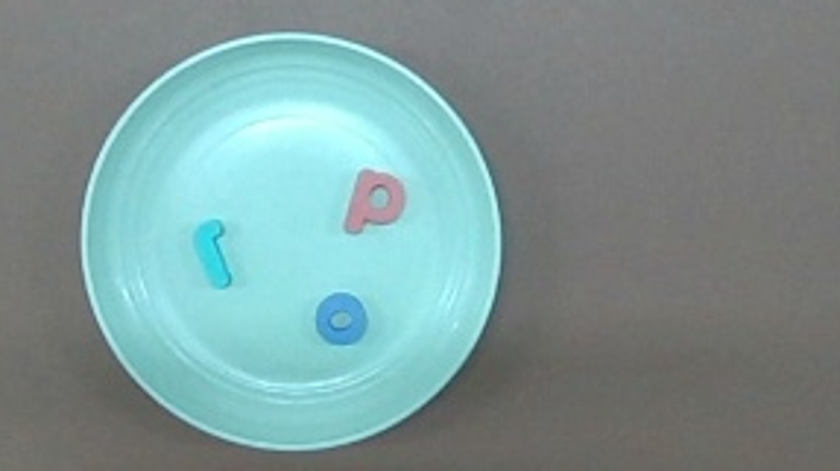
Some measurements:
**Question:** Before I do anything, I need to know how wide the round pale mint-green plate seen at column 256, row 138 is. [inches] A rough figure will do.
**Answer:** 8

